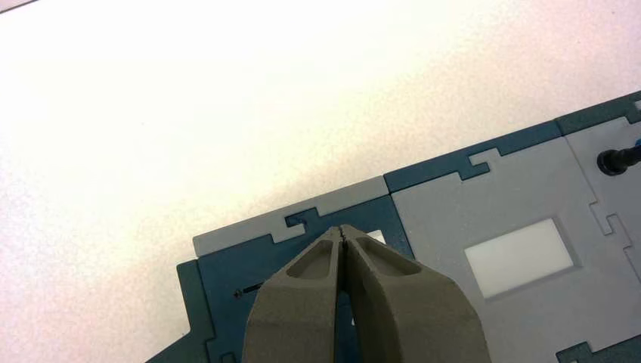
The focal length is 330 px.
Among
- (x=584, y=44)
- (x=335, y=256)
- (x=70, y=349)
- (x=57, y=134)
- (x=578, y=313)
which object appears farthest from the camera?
(x=584, y=44)

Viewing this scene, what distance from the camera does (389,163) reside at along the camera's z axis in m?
0.258

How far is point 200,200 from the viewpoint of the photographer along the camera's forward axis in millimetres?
251

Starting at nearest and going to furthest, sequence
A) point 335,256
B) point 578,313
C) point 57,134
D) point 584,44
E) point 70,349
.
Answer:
point 335,256 → point 578,313 → point 70,349 → point 57,134 → point 584,44

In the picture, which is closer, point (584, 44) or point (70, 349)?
point (70, 349)

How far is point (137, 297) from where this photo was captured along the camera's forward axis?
0.772ft

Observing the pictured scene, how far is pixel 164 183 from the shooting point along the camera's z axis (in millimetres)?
253

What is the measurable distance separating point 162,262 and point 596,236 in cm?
26.8

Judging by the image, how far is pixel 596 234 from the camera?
0.528 feet

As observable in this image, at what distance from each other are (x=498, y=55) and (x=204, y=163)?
0.861ft

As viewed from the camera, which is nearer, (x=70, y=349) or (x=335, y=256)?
(x=335, y=256)

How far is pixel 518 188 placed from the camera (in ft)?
0.543

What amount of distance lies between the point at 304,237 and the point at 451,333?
0.097 metres

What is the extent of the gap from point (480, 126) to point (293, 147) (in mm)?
152

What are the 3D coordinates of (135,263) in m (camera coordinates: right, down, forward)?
(-0.136, 0.059, 0.240)

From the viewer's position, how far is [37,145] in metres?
0.259

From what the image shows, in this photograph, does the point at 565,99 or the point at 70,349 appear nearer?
the point at 70,349

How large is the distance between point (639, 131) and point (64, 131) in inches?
15.20

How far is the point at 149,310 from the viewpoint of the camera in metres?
0.233

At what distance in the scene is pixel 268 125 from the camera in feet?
0.865

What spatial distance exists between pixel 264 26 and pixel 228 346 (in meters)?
0.250

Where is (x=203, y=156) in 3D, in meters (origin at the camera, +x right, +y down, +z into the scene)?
(-0.091, -0.022, 0.258)

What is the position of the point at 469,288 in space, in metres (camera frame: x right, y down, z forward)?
(0.072, 0.050, 0.156)
